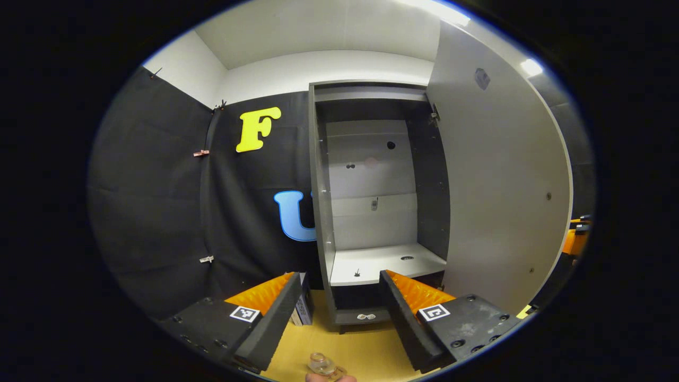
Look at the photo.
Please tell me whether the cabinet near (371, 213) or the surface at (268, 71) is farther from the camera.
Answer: The surface at (268, 71).
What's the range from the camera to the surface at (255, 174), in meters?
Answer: 0.843 m.
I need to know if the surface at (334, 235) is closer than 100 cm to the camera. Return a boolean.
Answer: True
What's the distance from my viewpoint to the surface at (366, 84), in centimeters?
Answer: 40.7 cm.
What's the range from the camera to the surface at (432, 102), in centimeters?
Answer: 39.2 cm.
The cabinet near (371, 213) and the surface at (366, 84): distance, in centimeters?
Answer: 53.5 cm.
